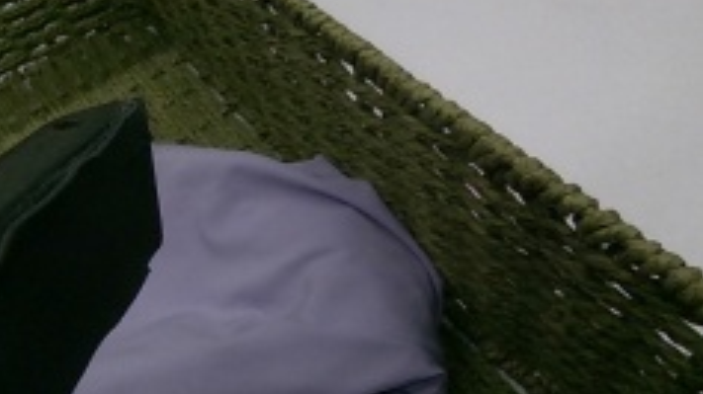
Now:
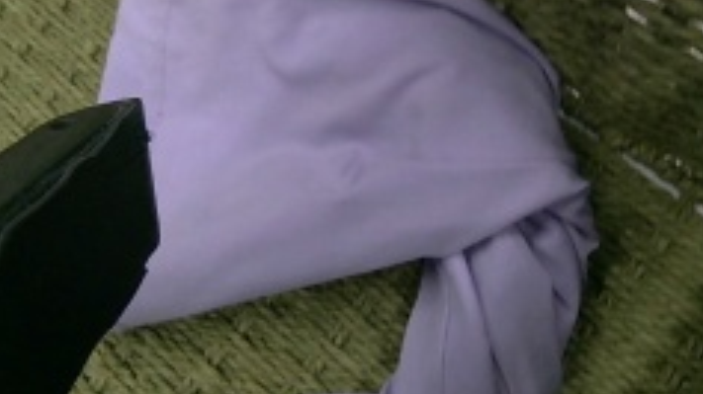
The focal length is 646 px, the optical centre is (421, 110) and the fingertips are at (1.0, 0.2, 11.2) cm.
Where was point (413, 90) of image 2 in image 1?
[310, 267]
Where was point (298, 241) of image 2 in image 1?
[176, 384]
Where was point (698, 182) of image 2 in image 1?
out of view
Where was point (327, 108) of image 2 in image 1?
[240, 275]
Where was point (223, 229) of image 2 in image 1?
[117, 365]
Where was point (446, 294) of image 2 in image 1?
out of view
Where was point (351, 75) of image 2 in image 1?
[265, 250]
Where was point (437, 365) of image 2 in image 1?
out of view
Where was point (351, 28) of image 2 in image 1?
[274, 211]
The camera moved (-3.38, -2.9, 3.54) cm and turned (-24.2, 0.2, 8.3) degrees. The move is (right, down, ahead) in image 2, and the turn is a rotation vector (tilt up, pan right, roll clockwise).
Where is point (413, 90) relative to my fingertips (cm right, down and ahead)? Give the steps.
Match in image 1: (310, 267)
Lens distortion: small
Without the rotation = (310, 267) rotated by (24.2, -0.2, -8.3) degrees = (313, 5)
Shift in x = 313 − 413 = -100 px
Pixels from centre = 313 − 421 = -108 px
Depth = (focal length × move right − pixels from centre × move ahead) / shift = (646 × (-3.38) − (-108) × 3.54) / (-100) = (-2183.48 − (-382.32)) / (-100) = -1801.16 / (-100) = 18.0 cm
Right of the camera = (x − centre x) × depth / focal length = (413 − 421) × 18.0 / 646 = -0.2 cm
Down from the camera = (y − centre y) × depth / focal length = (90 − 110) × 18.0 / 646 = -0.6 cm
Offset = (right, down, depth) − fingertips = (-0.2, -0.6, 18.0) − (1.0, 0.2, 11.2) = (-1.2, -0.8, 6.8) cm
Between the fingers? no
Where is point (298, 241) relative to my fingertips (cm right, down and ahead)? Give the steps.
Match in image 1: (176, 384)
Lens distortion: small
Without the rotation = (176, 384) rotated by (24.2, -0.2, -8.3) degrees = (215, 126)
Shift in y = 126 − 241 = -115 px
Pixels from centre = 126 − 110 = 16 px
Depth = (focal length × move down − pixels from centre × move ahead) / shift = (646 × (-2.9) − 16 × 3.54) / (-115) = (-1873.4 − 56.64) / (-115) = -1930.04 / (-115) = 16.8 cm
Right of the camera = (x − centre x) × depth / focal length = (298 − 421) × 16.8 / 646 = -3.2 cm
Down from the camera = (y − centre y) × depth / focal length = (241 − 110) × 16.8 / 646 = 3.4 cm
Offset = (right, down, depth) − fingertips = (-3.2, 3.4, 16.8) − (1.0, 0.2, 11.2) = (-4.2, 3.2, 5.6) cm
Between the fingers? no
